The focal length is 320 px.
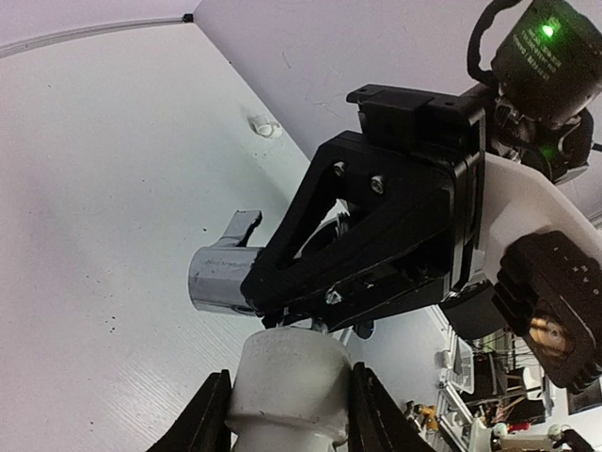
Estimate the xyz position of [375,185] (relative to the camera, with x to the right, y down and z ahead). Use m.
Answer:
(0.031, -0.013, 0.118)

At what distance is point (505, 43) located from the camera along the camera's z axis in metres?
0.120

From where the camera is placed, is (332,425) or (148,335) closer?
(332,425)

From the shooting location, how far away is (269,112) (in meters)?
0.771

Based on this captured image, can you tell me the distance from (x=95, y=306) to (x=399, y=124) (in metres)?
0.388

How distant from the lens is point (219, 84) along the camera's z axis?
0.684 metres

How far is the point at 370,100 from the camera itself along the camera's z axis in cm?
12.5

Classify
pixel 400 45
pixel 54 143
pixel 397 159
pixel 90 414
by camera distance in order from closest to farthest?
pixel 397 159 < pixel 90 414 < pixel 54 143 < pixel 400 45

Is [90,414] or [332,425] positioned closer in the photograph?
[332,425]

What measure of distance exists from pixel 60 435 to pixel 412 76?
0.860m

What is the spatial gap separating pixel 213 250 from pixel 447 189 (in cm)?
9.6

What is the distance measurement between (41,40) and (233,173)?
467 mm

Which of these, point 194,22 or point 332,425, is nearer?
point 332,425

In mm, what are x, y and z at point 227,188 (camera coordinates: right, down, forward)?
(-120, -58, 572)

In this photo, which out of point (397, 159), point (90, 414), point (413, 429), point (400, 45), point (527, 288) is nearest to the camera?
point (413, 429)

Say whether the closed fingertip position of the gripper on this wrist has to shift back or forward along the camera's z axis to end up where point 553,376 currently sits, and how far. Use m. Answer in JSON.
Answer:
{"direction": "back", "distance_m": 0.018}

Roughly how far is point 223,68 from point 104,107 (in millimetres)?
358

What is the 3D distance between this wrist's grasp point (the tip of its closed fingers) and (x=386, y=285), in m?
0.055

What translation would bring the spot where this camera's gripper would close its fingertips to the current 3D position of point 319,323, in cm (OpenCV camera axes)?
(0.9, -1.3, 2.2)

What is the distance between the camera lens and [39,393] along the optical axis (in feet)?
0.794

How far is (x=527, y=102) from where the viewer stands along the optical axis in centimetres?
12.4

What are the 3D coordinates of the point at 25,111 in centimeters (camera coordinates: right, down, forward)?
(-39.9, -16.3, 34.3)

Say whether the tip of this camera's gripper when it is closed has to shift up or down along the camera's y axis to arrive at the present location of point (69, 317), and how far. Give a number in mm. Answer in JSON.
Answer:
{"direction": "down", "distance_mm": 64}

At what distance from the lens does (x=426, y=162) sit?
10.6 cm

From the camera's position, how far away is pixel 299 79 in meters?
0.734

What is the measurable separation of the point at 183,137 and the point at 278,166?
233mm

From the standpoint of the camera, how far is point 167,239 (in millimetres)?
450
